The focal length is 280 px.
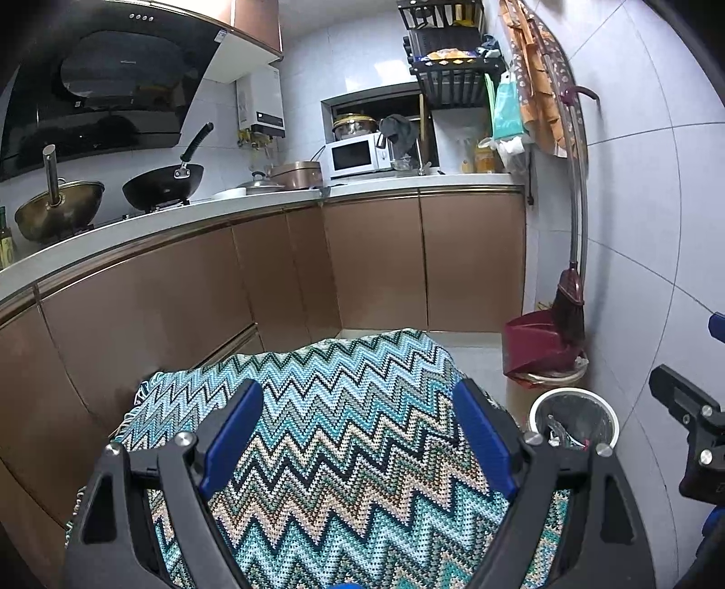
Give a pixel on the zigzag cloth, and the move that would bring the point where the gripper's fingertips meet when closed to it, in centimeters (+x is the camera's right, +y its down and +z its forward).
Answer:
(354,453), offset (-0.5, 14.0, 16.5)

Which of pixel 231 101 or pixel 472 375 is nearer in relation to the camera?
pixel 472 375

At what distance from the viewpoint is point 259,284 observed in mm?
853

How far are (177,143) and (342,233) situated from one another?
3.073 feet

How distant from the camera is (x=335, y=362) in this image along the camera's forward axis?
48.7 centimetres

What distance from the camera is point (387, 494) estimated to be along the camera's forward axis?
23.8cm

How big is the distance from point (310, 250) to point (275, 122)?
40.98 inches

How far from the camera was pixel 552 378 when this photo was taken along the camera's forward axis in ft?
1.926

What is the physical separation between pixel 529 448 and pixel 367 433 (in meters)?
0.286

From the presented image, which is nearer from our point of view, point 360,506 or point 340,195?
point 360,506

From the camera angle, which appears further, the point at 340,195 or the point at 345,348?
the point at 340,195

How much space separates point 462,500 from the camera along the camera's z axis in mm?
211

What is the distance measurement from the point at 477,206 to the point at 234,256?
0.933m

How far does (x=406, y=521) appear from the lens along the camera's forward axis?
203 mm

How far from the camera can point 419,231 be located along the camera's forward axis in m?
1.148

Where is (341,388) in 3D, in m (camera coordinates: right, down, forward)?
(-0.027, 0.129, 0.418)

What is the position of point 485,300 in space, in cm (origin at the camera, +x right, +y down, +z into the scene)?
(57.3, -2.3, 117.1)

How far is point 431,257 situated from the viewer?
1178mm
